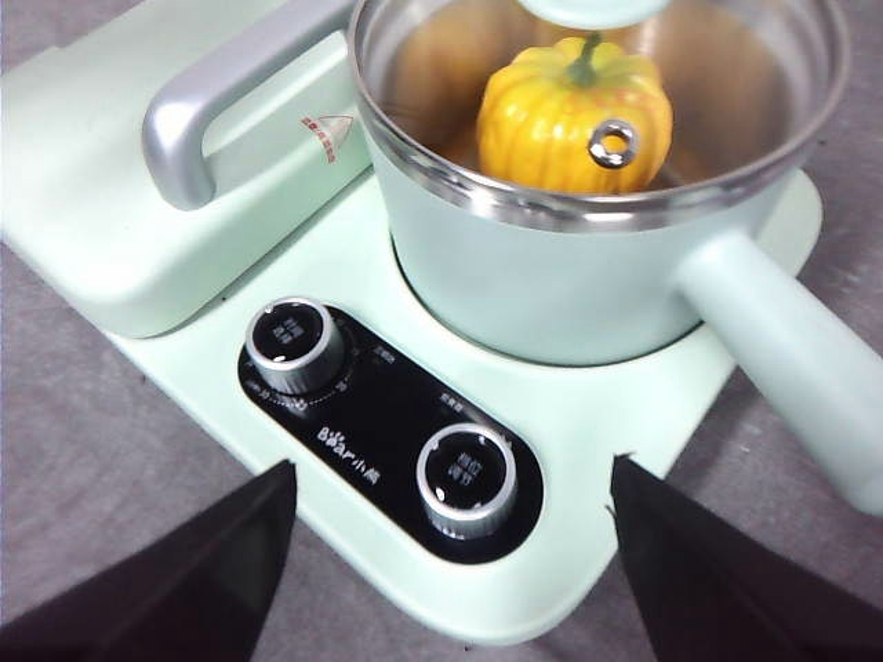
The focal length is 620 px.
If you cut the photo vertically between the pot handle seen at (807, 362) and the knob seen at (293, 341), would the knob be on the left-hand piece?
yes
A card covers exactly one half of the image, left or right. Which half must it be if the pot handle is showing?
left
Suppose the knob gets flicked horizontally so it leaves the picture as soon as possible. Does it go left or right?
left
